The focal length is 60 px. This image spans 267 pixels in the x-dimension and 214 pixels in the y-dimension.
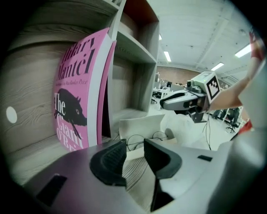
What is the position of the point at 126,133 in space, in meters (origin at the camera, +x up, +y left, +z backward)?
(-0.084, 0.025, -0.193)

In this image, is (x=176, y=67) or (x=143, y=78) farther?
(x=176, y=67)

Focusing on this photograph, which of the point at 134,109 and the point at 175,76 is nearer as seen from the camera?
the point at 134,109

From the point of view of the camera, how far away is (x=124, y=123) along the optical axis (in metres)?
0.189

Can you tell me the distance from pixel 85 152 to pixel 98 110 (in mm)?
62

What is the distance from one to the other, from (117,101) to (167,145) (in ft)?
0.988

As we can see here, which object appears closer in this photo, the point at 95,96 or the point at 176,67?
the point at 95,96

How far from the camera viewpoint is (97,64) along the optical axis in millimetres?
69

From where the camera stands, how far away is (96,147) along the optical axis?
6.3cm

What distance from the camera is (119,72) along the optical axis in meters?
0.277

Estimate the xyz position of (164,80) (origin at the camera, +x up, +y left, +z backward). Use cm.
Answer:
(98.8, -116.8, -211.5)

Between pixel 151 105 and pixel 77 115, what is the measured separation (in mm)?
3000

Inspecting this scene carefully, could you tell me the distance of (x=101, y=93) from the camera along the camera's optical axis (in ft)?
0.301

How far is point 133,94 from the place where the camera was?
39.7 centimetres

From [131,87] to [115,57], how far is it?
0.188 meters

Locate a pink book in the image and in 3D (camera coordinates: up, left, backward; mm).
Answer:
(79, 96), at (14, 72, -68)

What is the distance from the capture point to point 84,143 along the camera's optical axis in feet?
0.245

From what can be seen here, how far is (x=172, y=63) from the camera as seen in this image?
3.458 m
